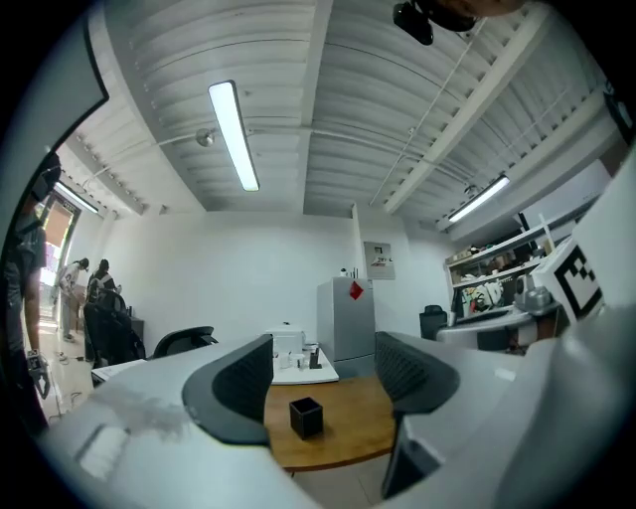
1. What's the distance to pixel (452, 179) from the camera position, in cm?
Its depth is about 164.4 cm.
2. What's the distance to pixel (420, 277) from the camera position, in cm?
Its depth is about 229.4 cm.
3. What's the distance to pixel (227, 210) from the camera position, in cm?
Its depth is about 216.2 cm.
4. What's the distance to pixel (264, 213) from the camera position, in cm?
Its depth is about 222.0 cm.
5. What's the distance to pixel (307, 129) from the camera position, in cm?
Its depth is about 104.3 cm.
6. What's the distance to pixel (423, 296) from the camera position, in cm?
Its depth is about 218.9 cm.
